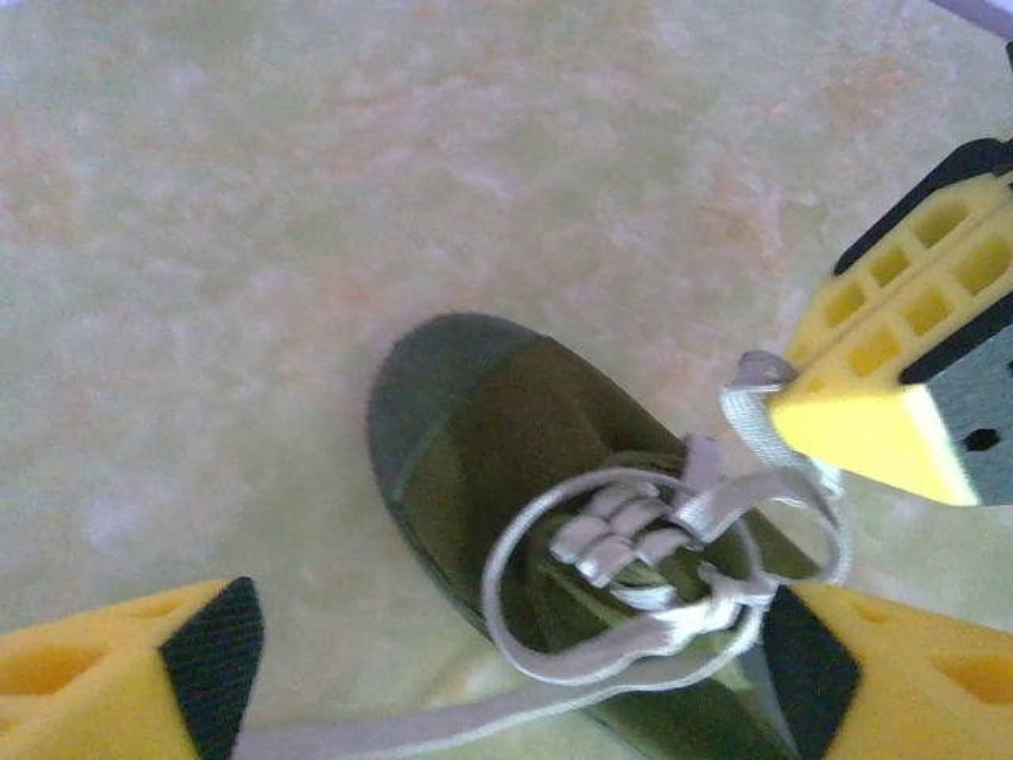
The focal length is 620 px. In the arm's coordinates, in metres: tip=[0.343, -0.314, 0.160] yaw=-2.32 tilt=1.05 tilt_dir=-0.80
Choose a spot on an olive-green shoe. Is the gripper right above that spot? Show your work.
Olive-green shoe: at (486, 412)
Where the gripper would land: (476, 669)
Gap right in the picture ~ -0.001 m
Gap up in the picture ~ 0.080 m
Picture right, in the arm's axes = (cos(yaw), sin(yaw)) = (cos(-2.32), sin(-2.32)) = (-0.681, -0.732)
Picture up, in the arm's axes = (-sin(yaw), cos(yaw)) = (0.732, -0.681)
Move = gap right * picture right + gap up * picture up = -0.001 * (-0.681, -0.732) + 0.080 * (0.732, -0.681) = (0.059, -0.054) m
New position = tip + move = (0.343, -0.314) + (0.059, -0.054) = (0.402, -0.368) m
Distance to move = sqrt(0.059**2 + (-0.054)**2) = 0.080 m
Lined up (within 0.02 m)? 0.080 >= 0.02, so no
